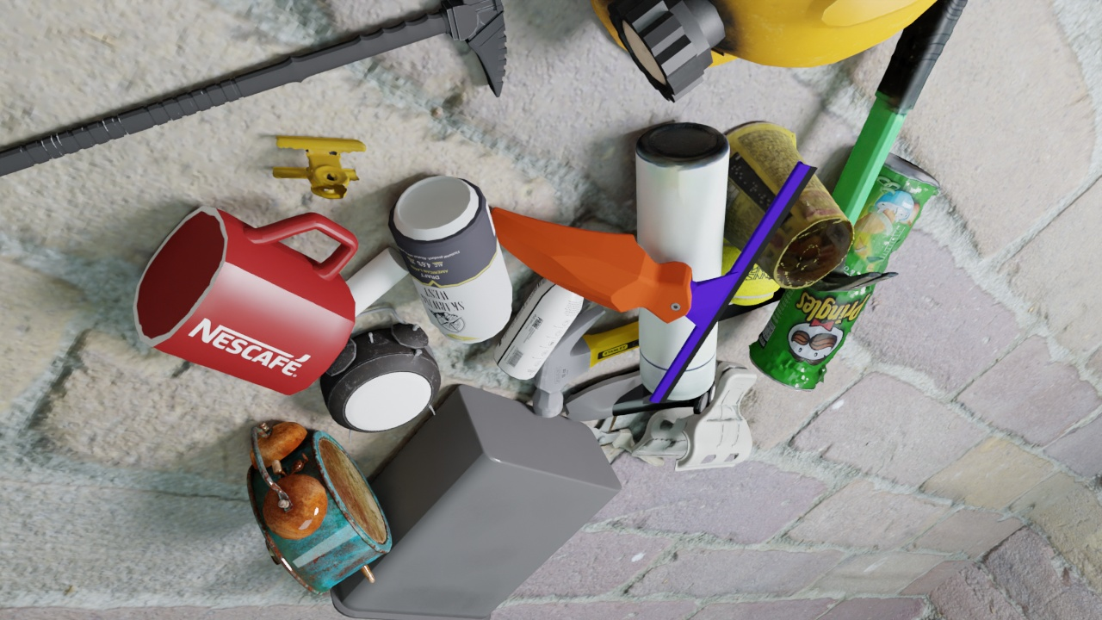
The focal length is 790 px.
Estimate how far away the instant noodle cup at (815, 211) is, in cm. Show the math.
Edges: (726, 131), (821, 278)
Physical size across the view: about 13.6 cm
Apparent size = sqrt((821 - 726)^2 + (278 - 131)^2) = 175 px
Depth = focal length * physical size / apparent size = 790 * 13.6 / 175 = 61.4 cm
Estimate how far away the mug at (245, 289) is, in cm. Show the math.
Edges: (133, 304), (356, 304)
Physical size across the view: about 13.6 cm
Apparent size = 356 - 133 = 223 px
Depth = focal length * physical size / apparent size = 790 * 13.6 / 223 = 48.2 cm
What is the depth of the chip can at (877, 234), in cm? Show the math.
Edges: (915, 164), (775, 380)
Physical size across the view: about 23.4 cm
Apparent size = sqrt((915 - 775)^2 + (380 - 164)^2) = 257 px
Depth = focal length * physical size / apparent size = 790 * 23.4 / 257 = 71.9 cm
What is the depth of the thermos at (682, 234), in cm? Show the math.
Edges: (682, 122), (682, 400)
Physical size across the view: about 22.0 cm
Apparent size = 400 - 122 = 278 px
Depth = focal length * physical size / apparent size = 790 * 22.0 / 278 = 62.5 cm
